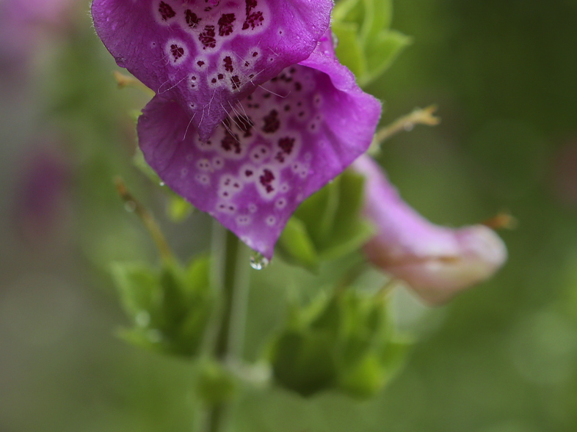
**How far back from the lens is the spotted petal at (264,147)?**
0.128 meters

